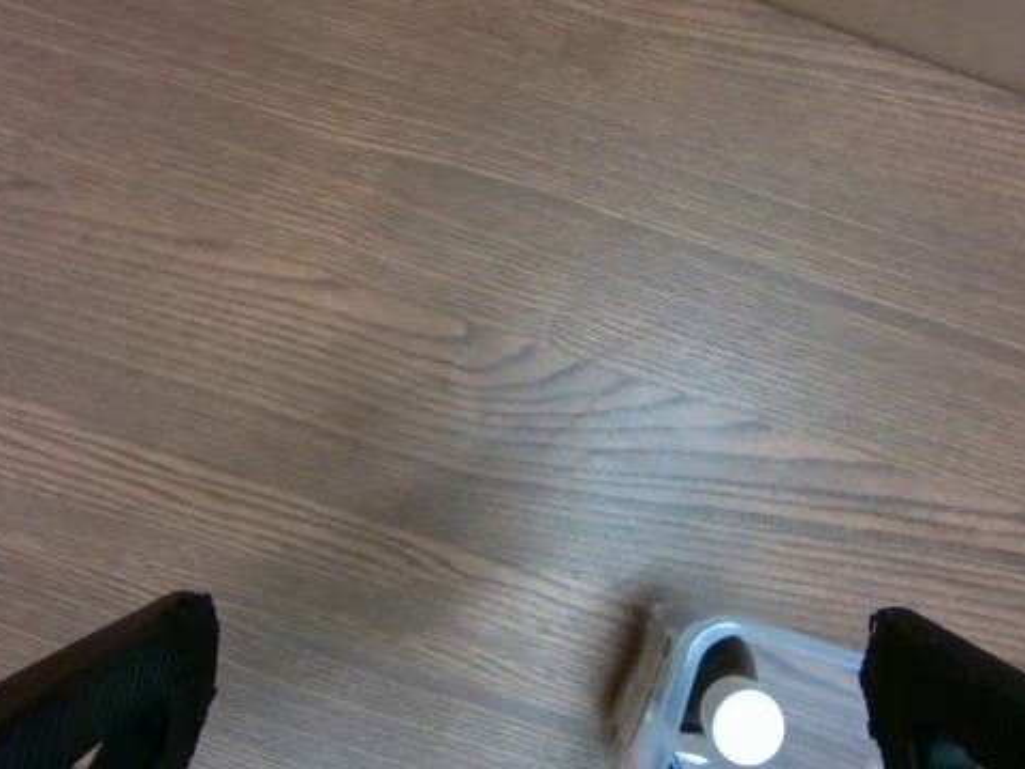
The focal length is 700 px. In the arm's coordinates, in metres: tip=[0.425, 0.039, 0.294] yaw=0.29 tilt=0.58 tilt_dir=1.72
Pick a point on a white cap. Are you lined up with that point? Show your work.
White cap: at (742, 714)
Spot straight below the gripper: (487, 506)
Gap right in the picture ≈ 0.100 m
Gap up in the picture ≈ -0.076 m
Picture right, in the arm's axes = (cos(yaw), sin(yaw)) = (cos(0.29), sin(0.29)) = (0.958, 0.286)
Picture up, in the arm's axes = (-sin(yaw), cos(yaw)) = (-0.286, 0.958)
Move = gap right × picture right + gap up × picture up = 0.100 × (0.958, 0.286) + (-0.076) × (-0.286, 0.958) = (0.118, -0.044) m
Target = tip + move = (0.425, 0.039) + (0.118, -0.044) = (0.543, -0.005) m
Distance to move = √(0.118² + (-0.044)²) = 0.126 m
Lined up (within 0.02 m)? 0.126 ≥ 0.02, so no
